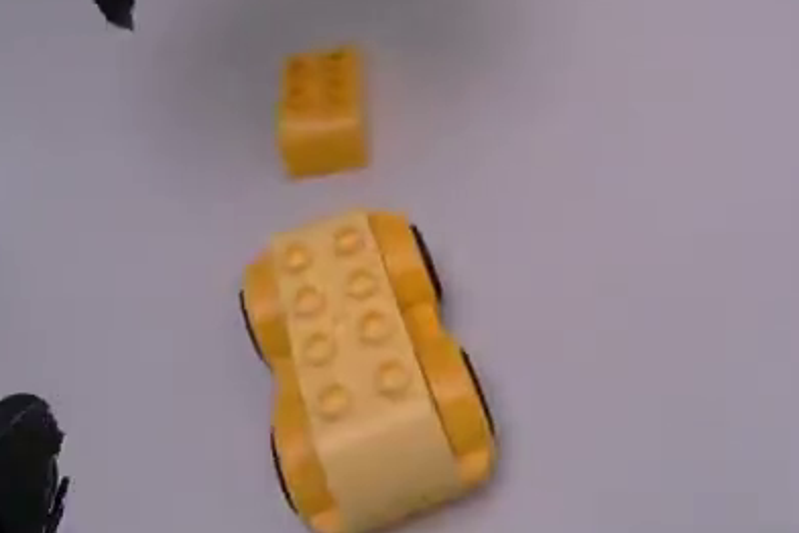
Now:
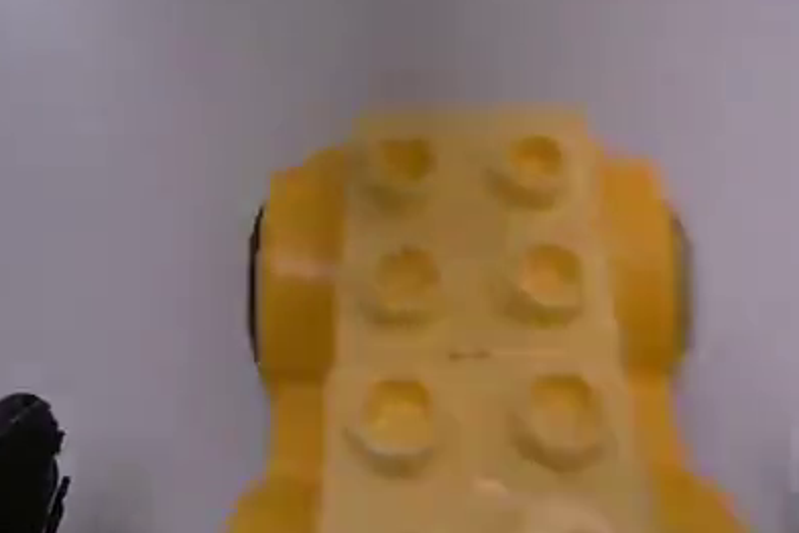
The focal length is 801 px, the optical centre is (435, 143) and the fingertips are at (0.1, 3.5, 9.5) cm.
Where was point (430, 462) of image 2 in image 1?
[333, 357]
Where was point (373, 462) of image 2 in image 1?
[313, 363]
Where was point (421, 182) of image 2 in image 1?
[304, 258]
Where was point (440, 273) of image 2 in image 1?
[320, 292]
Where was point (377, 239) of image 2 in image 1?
[292, 287]
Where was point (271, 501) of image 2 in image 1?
[285, 404]
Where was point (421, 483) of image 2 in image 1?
[332, 364]
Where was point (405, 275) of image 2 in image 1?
[307, 297]
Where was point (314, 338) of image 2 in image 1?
[280, 336]
